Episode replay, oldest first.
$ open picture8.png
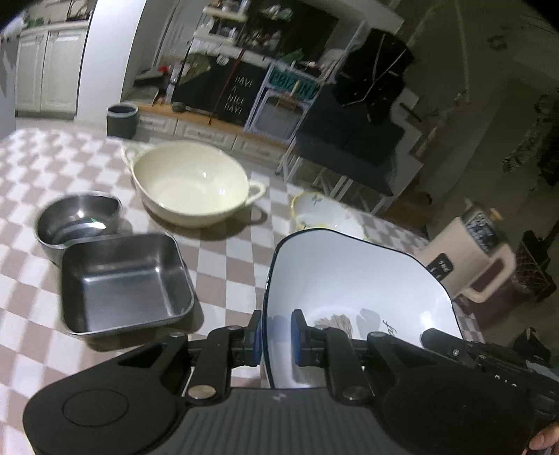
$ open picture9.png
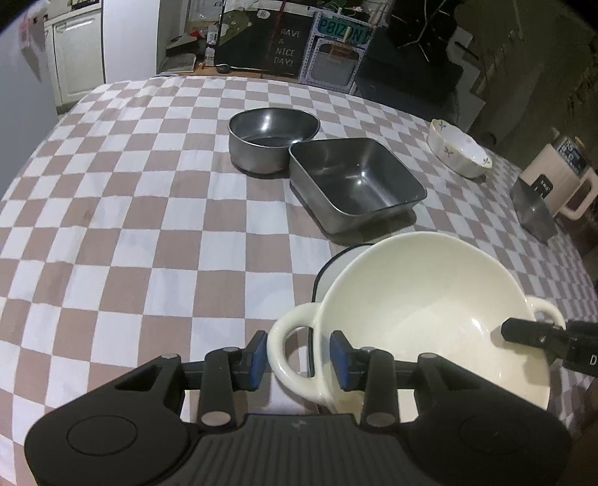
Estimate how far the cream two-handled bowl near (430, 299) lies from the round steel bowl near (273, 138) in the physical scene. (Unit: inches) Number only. 10
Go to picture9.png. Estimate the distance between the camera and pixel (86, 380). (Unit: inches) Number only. 5
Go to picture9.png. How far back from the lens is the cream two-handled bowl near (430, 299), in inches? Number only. 8
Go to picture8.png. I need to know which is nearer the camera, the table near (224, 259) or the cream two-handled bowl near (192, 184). table
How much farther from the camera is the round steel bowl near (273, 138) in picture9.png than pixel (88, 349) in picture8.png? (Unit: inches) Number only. 4
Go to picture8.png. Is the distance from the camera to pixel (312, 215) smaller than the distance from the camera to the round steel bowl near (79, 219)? No.
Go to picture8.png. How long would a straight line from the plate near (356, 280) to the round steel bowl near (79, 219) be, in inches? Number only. 13
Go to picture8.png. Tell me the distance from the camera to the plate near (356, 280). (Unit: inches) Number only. 9
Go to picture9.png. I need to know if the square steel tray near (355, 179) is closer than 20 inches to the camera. Yes.
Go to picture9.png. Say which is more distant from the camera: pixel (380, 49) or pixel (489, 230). pixel (380, 49)
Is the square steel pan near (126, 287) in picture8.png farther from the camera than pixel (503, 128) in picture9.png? No.
